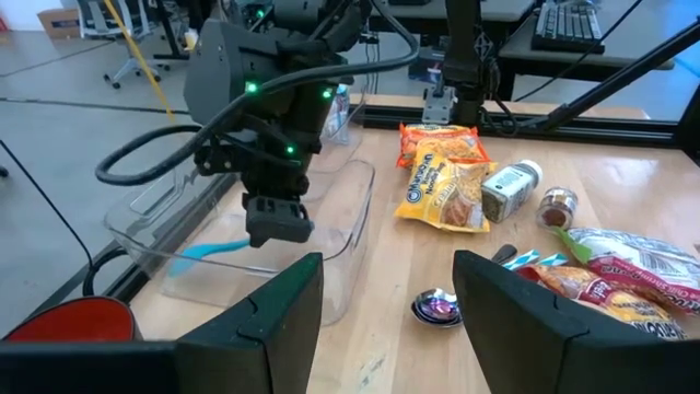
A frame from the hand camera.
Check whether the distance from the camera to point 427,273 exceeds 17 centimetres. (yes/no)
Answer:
yes
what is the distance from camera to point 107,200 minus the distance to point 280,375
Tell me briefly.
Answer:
With point 280,375 set to zero depth, point 107,200 sits at 193.9 centimetres.
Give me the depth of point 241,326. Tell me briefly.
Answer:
In this image, the depth of point 241,326 is roughly 6.2 centimetres.
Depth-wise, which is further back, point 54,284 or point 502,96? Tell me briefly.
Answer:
Of point 54,284 and point 502,96, the more remote from the camera is point 54,284.
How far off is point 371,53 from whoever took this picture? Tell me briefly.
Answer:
In camera coordinates, point 371,53 has a depth of 121.1 centimetres.
